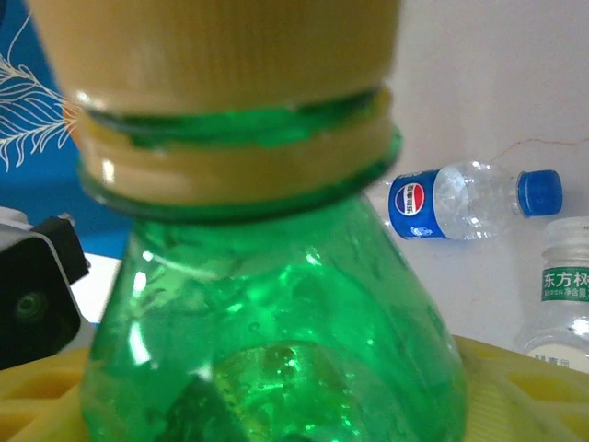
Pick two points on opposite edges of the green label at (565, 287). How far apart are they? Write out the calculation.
Real span ≈ 1.8 cm
Edges: (565, 267), (565, 300)
Apparent span = 300 − 267 = 33 px
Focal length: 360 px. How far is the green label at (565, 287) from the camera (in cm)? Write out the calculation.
Depth = focal length × real span / apparent span = 360 × 1.8 / 33 = 19.6 cm
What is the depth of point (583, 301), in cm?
18.6
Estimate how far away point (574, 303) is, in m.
0.188
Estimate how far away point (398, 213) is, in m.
0.292
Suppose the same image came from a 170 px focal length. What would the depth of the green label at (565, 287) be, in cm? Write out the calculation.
Depth = focal length × real span / apparent span = 170 × 1.8 / 33 = 9.3 cm
